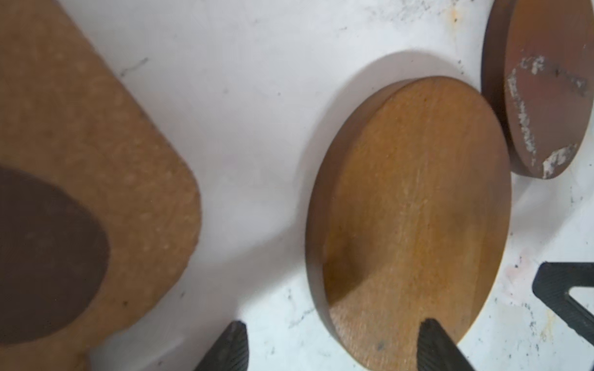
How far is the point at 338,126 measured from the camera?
0.357ft

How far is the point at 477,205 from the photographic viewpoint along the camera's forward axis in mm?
136

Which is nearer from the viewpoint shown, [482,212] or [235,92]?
[235,92]

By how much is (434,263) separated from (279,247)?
0.213 feet

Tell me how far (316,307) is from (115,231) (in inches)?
2.61

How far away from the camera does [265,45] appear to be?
9.3 centimetres

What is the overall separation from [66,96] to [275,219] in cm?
5.8

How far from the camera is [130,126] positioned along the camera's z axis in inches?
3.00

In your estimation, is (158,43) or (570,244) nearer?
(158,43)

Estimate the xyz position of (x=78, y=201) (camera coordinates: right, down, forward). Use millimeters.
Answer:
(-45, 3, 74)

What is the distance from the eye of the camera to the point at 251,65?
0.092 meters

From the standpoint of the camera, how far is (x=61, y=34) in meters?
0.069

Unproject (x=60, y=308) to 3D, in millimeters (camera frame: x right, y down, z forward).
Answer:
(-48, 23, 76)

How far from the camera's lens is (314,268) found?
0.347 ft

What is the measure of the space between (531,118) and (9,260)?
0.192m

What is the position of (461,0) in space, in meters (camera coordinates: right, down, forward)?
(0.071, -0.075, 0.129)

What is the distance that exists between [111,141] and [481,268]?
0.150 meters

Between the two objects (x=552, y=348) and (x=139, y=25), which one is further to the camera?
(x=552, y=348)

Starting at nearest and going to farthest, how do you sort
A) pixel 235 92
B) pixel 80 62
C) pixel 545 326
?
pixel 80 62 < pixel 235 92 < pixel 545 326

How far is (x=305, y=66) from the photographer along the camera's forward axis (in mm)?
100

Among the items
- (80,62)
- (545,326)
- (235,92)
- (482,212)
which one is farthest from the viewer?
(545,326)

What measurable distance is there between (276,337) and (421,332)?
0.045 metres

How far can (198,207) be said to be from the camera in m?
0.085
